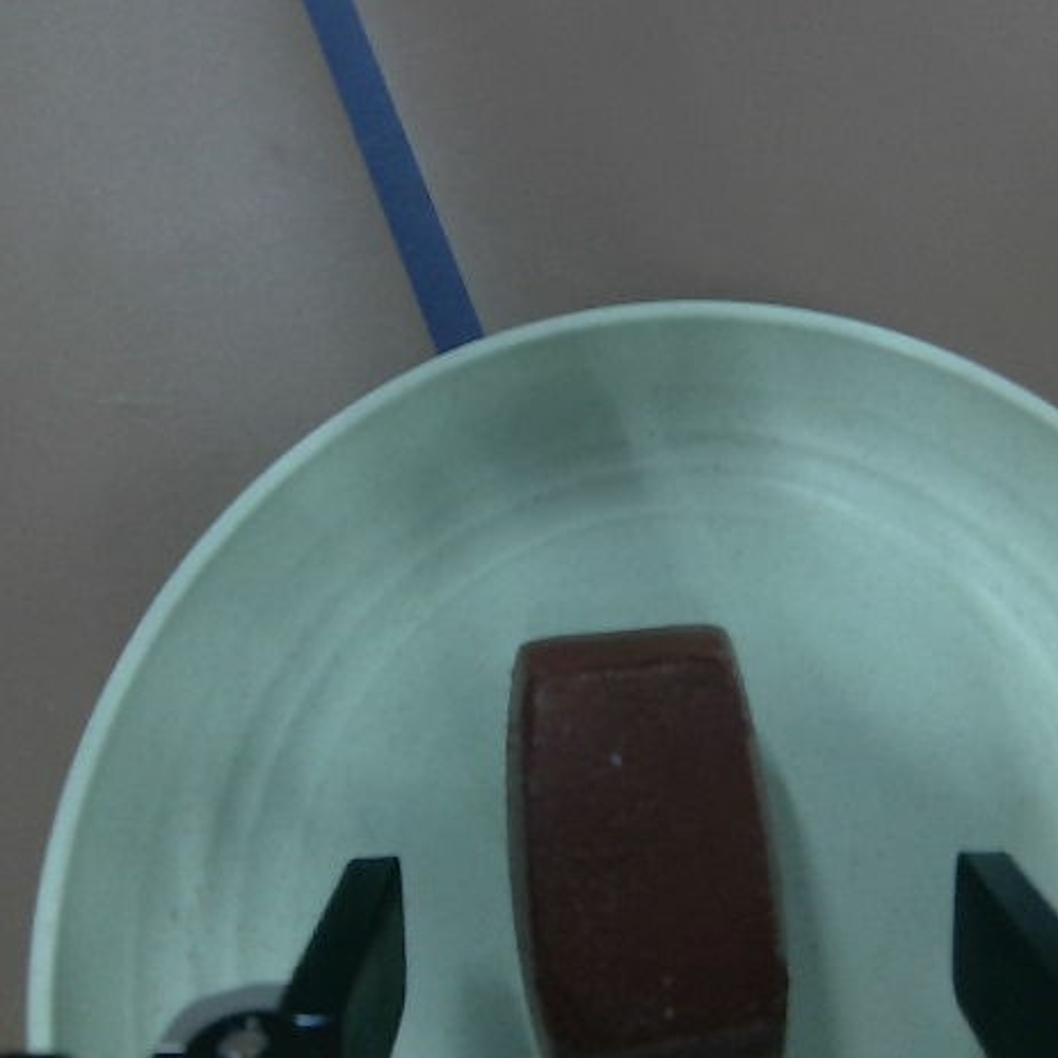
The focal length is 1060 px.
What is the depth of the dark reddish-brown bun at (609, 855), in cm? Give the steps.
Real size ≈ 3.4 cm
Edges: (513, 868), (767, 834)
Apparent size = √((767 − 513)² + (868 − 834)²) = 256 px
Distance = focal length × real size / apparent size = 1060 × 3.4 / 256 = 14.1 cm
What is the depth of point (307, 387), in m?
0.200
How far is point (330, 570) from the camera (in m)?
0.177
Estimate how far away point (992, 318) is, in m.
0.214
